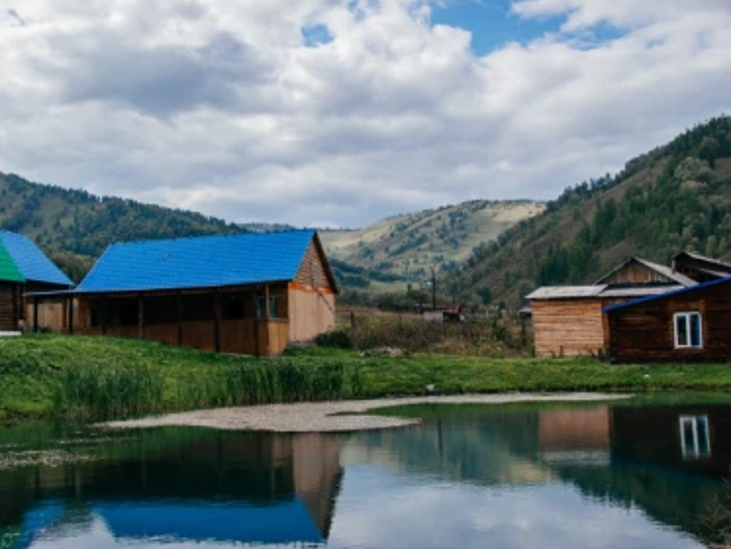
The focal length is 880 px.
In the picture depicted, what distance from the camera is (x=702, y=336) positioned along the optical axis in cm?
3721

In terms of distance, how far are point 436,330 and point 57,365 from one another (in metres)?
21.6

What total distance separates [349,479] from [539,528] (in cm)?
460

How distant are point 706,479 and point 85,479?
10604mm

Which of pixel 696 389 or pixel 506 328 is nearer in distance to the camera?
pixel 696 389

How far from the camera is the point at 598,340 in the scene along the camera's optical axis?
43836mm

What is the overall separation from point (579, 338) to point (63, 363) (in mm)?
25112

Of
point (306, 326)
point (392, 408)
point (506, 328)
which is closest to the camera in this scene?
point (392, 408)

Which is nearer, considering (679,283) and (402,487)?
(402,487)

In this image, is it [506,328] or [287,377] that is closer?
[287,377]

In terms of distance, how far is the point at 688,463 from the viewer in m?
16.2

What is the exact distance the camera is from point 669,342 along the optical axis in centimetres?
3774

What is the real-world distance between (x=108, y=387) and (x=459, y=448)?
1163cm

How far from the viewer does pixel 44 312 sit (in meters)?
44.7

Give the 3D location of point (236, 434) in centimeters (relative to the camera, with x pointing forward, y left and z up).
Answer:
(2172, 320, -394)

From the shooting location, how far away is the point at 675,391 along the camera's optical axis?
3105 cm

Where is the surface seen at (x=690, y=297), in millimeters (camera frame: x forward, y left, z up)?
(37583, -13489, -938)

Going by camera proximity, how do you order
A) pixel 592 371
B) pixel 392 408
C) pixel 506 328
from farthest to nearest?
pixel 506 328
pixel 592 371
pixel 392 408

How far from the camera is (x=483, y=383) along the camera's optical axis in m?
32.8

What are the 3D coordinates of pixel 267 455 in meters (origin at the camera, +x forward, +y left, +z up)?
(18.37, 2.05, -3.78)

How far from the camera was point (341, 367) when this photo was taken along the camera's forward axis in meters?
31.5

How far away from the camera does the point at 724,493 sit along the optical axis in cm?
1328

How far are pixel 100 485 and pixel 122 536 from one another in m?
3.54
